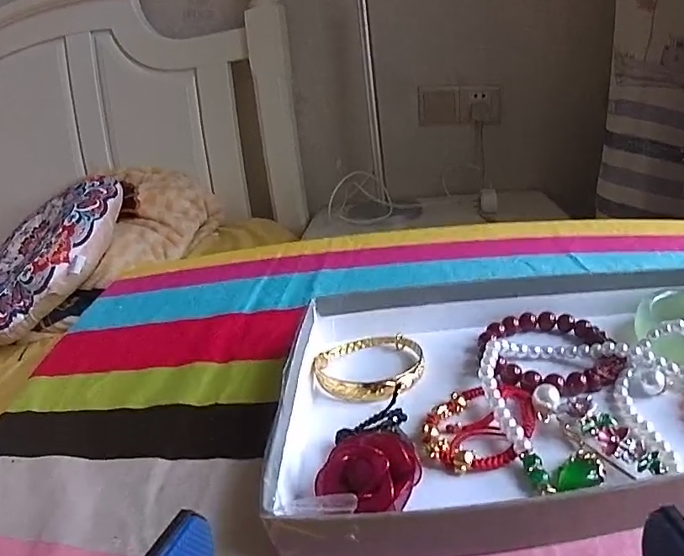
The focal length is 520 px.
How far from the camera would you say the spot at pixel (496, 230) is? -> 47.1 cm.
How far from the camera would you say the spot at pixel (400, 124) is? -> 108.8 cm.
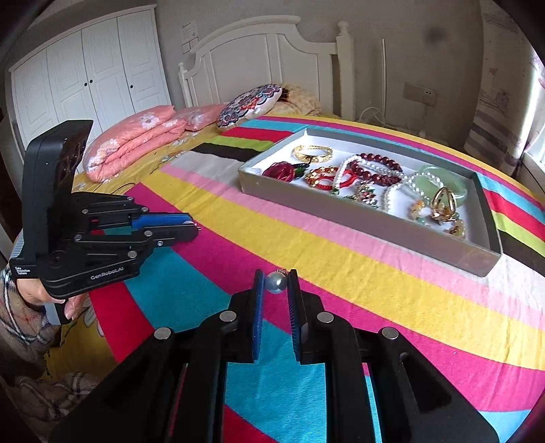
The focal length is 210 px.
How far from the camera would you say the spot at pixel (337, 230) is? -> 19.2 cm.
How far from the camera would you say the spot at pixel (127, 205) is? -> 16.9 cm.
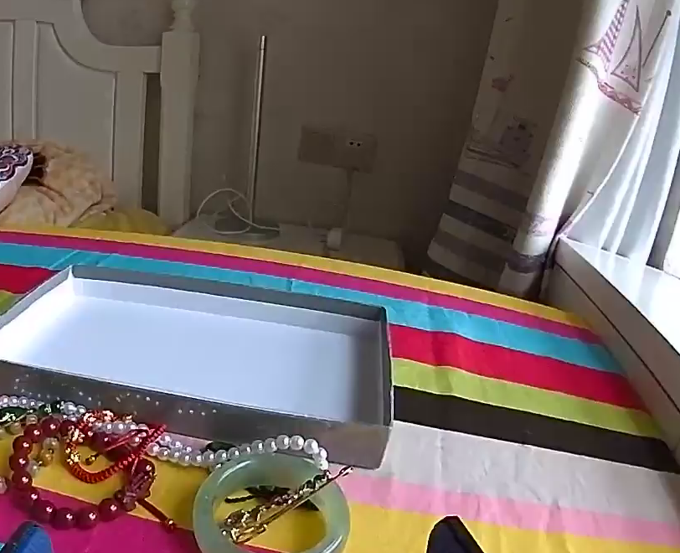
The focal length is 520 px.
How far from the camera would you say the spot at pixel (540, 393) is? -> 42.2 cm.
How far from the camera would you say the spot at pixel (666, 328) is? -> 46.2 cm.
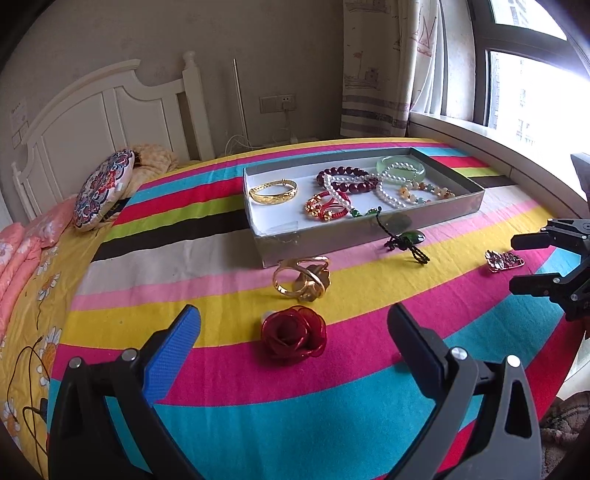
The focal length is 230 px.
How far from the camera would you say the spot at pixel (210, 256) is? -> 21.1 cm.
How far from the camera would you say the spot at pixel (278, 284) is? -> 16.5 cm.
